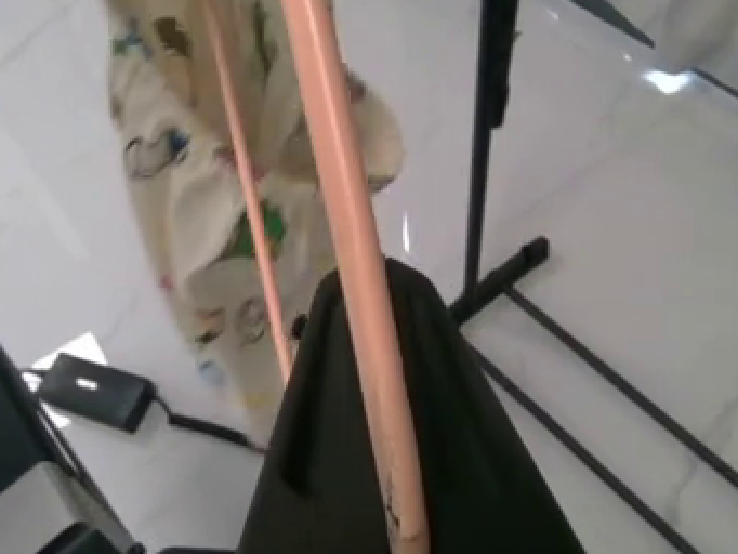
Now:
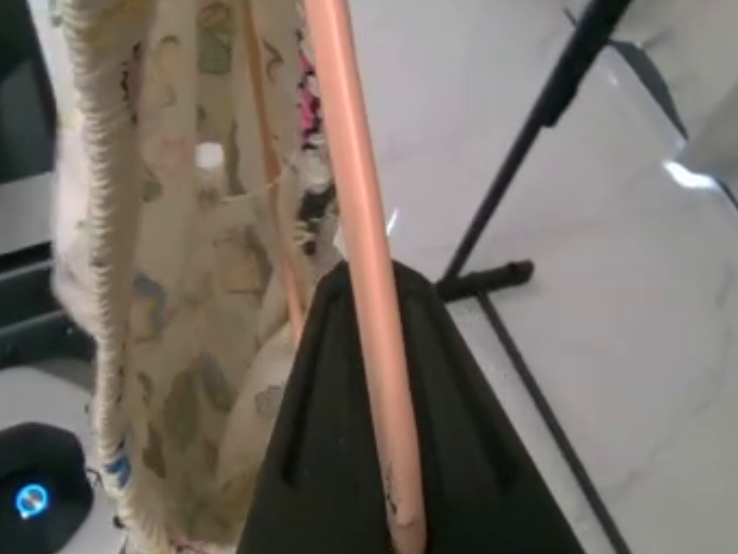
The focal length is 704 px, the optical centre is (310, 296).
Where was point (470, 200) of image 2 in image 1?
[463, 198]
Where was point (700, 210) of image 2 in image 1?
[690, 109]
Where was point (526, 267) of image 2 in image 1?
[540, 244]
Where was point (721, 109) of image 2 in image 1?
[674, 0]
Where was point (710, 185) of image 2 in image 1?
[691, 79]
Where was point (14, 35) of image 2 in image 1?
out of view
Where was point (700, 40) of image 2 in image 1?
out of view
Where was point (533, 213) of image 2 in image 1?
[528, 184]
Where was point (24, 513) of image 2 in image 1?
out of view
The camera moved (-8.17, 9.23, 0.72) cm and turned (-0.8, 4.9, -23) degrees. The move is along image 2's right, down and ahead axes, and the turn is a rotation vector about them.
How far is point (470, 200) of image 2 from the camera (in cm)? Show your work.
In image 1: (463, 198)
Lens distortion: small
Without the rotation = (463, 198) rotated by (0.8, -4.9, 23) degrees = (430, 245)
Parallax in y = 245 - 200 = 45 px
Pixels from centre = 245 - 296 = -51 px
Depth = (focal length × move down - pixels from centre × move ahead) / parallax = (704 × 9.23 - (-51) × 0.72) / 45 = (6497.92 - (-36.72)) / 45 = 6534.64 / 45 = 145.2 cm
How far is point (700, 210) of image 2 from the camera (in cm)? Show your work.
In image 1: (690, 109)
Lens distortion: small
Without the rotation = (690, 109) rotated by (0.8, -4.9, 23) degrees = (660, 252)
Parallax in y = 252 - 210 = 42 px
Pixels from centre = 252 - 296 = -44 px
Depth = (focal length × move down - pixels from centre × move ahead) / parallax = (704 × 9.23 - (-44) × 0.72) / 42 = (6497.92 - (-31.68)) / 42 = 6529.6 / 42 = 155.5 cm
